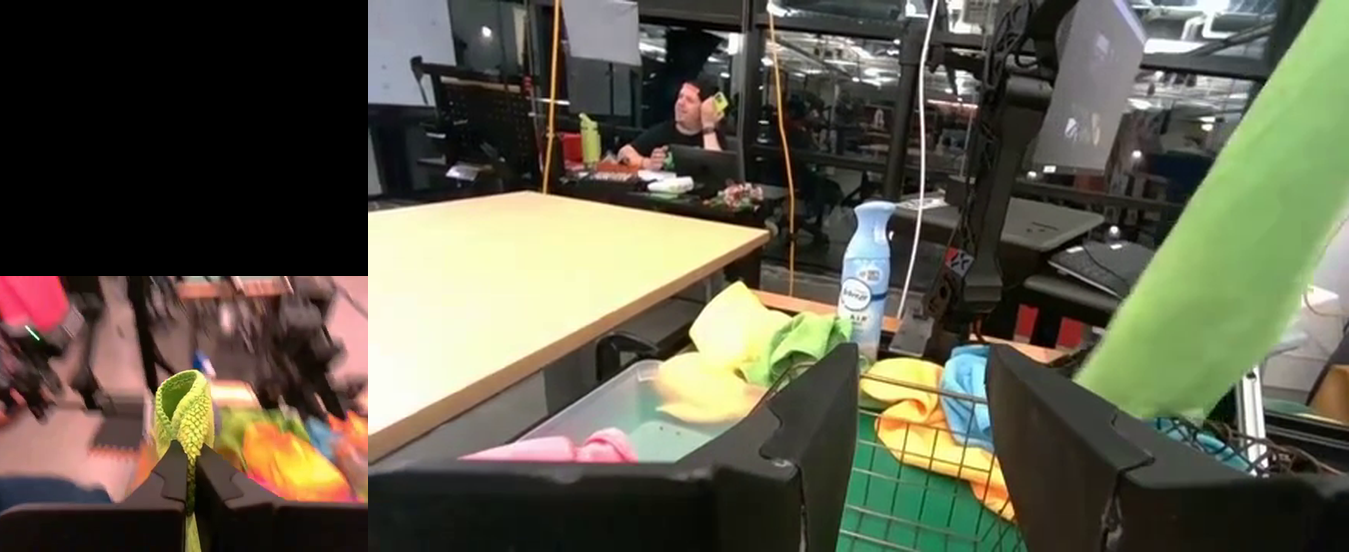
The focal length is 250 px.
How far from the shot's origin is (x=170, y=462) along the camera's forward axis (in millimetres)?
82

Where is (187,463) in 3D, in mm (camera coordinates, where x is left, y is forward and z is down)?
(-1, 82, 16)

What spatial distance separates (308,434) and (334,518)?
74.6 cm

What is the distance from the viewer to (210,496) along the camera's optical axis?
0.07m

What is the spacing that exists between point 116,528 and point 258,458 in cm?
62.0

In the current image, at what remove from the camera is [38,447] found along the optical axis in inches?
73.13

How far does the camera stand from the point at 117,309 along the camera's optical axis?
2.94 metres

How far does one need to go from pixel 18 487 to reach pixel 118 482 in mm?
897

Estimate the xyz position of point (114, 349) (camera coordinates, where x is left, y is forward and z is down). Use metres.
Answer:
(0.829, 2.888, -0.771)

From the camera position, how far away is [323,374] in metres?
0.47

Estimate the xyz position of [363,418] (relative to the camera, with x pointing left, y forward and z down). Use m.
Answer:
(-0.528, 0.783, 0.012)

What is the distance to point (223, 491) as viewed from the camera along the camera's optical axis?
6.5 cm

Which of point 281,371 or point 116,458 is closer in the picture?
point 281,371

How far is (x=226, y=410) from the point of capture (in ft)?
2.43

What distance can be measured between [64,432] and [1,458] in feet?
1.62

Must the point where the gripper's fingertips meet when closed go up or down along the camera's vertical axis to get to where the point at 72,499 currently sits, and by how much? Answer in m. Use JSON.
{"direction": "down", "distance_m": 0.249}

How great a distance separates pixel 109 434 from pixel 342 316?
304.1 centimetres

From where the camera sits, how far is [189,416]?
10.2 centimetres

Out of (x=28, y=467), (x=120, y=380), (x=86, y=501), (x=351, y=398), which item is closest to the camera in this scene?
(x=351, y=398)

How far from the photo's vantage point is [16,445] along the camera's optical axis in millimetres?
1889

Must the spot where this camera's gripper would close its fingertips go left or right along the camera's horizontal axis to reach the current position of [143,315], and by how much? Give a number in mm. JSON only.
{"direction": "left", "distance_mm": 102}

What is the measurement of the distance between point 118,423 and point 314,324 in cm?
173.0

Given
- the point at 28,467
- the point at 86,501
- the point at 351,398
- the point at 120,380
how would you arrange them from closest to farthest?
1. the point at 351,398
2. the point at 86,501
3. the point at 28,467
4. the point at 120,380

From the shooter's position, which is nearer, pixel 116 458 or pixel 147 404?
pixel 147 404

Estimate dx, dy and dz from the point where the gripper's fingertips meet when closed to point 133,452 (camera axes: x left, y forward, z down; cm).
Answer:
(36.5, 166.2, 26.1)

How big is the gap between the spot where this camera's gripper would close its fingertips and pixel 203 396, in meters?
0.03
